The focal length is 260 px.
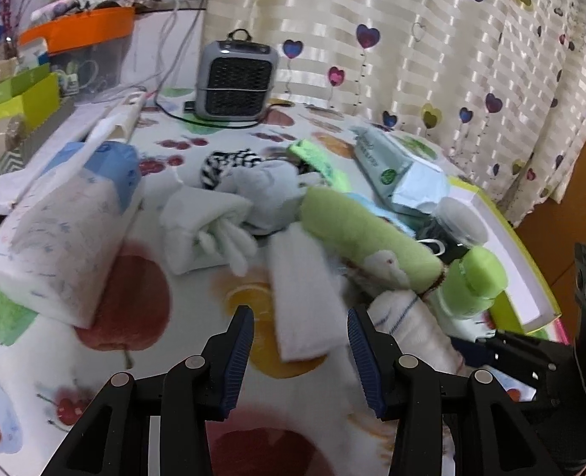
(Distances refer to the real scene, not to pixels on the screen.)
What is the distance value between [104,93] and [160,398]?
65.1 centimetres

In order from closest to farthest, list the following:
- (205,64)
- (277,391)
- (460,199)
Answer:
(277,391) → (205,64) → (460,199)

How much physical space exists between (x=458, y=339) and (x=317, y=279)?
11.0cm

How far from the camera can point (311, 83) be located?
0.529m

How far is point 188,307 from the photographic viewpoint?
0.167m

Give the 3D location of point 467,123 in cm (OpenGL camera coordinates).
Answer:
(48.7, 32.7, -56.1)

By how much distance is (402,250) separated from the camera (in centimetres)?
15.7

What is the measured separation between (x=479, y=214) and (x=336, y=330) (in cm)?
41.0

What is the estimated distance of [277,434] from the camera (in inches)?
4.80

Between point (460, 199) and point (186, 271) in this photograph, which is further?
point (460, 199)

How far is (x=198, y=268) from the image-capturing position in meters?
0.183

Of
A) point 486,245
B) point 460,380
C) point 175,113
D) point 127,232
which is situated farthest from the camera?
point 175,113

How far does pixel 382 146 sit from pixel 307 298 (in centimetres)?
25.5

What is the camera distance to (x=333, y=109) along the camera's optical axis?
58.4 cm

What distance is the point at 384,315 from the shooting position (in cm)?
14.8

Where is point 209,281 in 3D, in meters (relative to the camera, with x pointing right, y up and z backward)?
(-0.062, -0.032, -0.185)

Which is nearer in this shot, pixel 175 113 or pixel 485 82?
pixel 175 113

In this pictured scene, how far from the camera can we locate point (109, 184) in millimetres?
149

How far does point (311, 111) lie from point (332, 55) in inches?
6.22

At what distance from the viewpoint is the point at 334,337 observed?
0.504 ft

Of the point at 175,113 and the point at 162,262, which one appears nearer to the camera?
the point at 162,262

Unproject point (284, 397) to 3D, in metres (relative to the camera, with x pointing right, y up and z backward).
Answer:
(-0.006, -0.098, -0.140)

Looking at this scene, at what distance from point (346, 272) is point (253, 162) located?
150 millimetres
